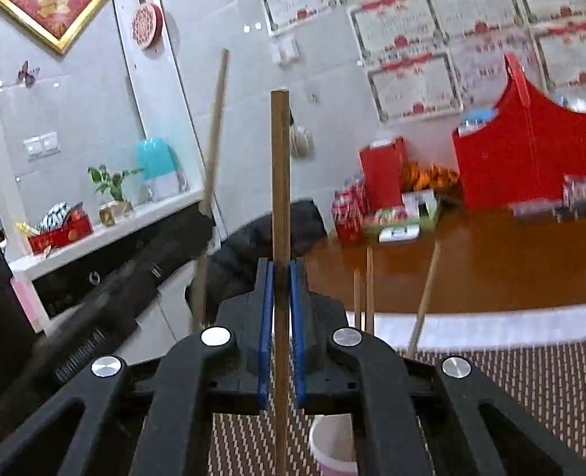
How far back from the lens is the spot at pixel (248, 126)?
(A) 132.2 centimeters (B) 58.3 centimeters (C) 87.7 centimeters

(A)

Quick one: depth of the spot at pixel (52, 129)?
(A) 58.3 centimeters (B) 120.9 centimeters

(B)

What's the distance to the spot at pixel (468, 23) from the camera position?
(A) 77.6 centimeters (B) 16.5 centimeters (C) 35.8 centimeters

(A)

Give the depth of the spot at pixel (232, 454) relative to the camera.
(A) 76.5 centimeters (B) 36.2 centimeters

(B)

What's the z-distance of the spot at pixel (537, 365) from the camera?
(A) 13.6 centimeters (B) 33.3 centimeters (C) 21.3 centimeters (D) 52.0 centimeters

(B)

